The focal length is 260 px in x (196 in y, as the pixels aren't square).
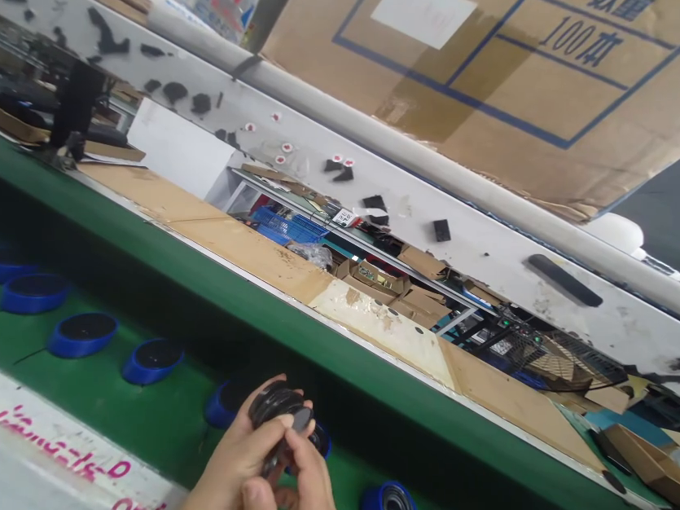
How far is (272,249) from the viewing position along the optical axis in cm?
90.1

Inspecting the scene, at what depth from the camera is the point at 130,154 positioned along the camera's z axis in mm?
988

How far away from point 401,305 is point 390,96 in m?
2.101

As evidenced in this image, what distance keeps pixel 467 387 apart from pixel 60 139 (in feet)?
4.632

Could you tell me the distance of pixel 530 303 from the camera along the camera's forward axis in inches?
5.50

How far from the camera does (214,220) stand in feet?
2.865

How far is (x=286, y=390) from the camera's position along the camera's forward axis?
0.310 meters

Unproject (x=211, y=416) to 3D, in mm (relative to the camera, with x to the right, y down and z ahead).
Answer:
(-169, 279, 350)

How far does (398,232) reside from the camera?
14.1cm

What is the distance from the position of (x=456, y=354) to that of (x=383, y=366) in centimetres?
45.8

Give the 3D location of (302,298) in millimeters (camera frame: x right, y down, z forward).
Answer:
(-104, 158, 714)

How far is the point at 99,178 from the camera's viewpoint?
74.6 centimetres

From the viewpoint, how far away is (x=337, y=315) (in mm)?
723

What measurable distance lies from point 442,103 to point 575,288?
0.142 m

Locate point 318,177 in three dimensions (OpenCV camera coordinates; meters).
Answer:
(-0.012, -0.058, 0.139)

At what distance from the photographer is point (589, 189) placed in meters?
0.119

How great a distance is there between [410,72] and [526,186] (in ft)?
0.317

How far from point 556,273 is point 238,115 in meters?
0.204
